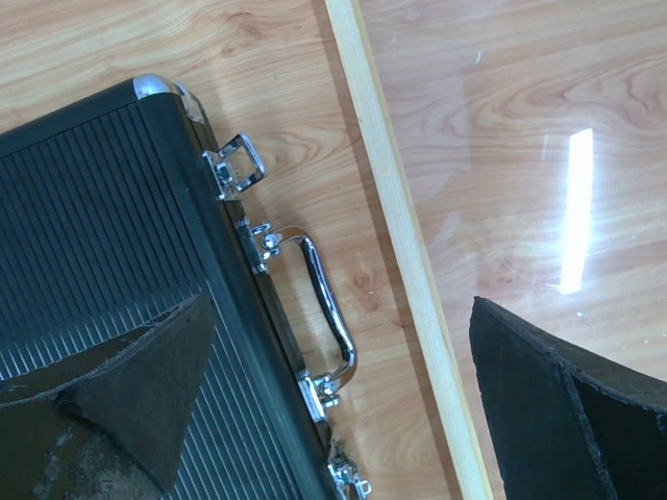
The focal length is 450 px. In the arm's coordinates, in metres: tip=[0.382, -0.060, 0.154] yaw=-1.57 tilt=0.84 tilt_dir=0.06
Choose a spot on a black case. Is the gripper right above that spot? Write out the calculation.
Black case: at (73, 224)
Spot straight below the gripper: (353, 270)
Offset right in the picture ≈ -0.140 m
Offset up in the picture ≈ 0.026 m
Picture right, in the arm's axes = (cos(yaw), sin(yaw)) = (cos(-1.57), sin(-1.57)) = (0.001, -1.000)
Picture up, in the arm's axes = (-sin(yaw), cos(yaw)) = (1.000, 0.001)
Move = offset right × picture right + offset up × picture up = -0.140 × (0.001, -1.000) + 0.026 × (1.000, 0.001) = (0.026, 0.140) m
Target = tip + move = (0.382, -0.060) + (0.026, 0.140) = (0.408, 0.080) m
Length of the move = √(0.026² + 0.140²) = 0.142 m
Lined up (within 0.02 m)? 0.142 ≥ 0.02, so no
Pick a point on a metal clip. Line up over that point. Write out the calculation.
Metal clip: at (232, 184)
Spot straight below the gripper: (353, 270)
Offset right in the picture ≈ -0.064 m
Offset up in the picture ≈ 0.049 m
Picture right, in the arm's axes = (cos(yaw), sin(yaw)) = (cos(-1.57), sin(-1.57)) = (0.001, -1.000)
Picture up, in the arm's axes = (-sin(yaw), cos(yaw)) = (1.000, 0.001)
Move = offset right × picture right + offset up × picture up = -0.064 × (0.001, -1.000) + 0.049 × (1.000, 0.001) = (0.049, 0.064) m
Target = tip + move = (0.382, -0.060) + (0.049, 0.064) = (0.431, 0.004) m
Length of the move = √(0.049² + 0.064²) = 0.081 m
Lined up before the move (within 0.02 m)? 0.081 ≥ 0.02, so no
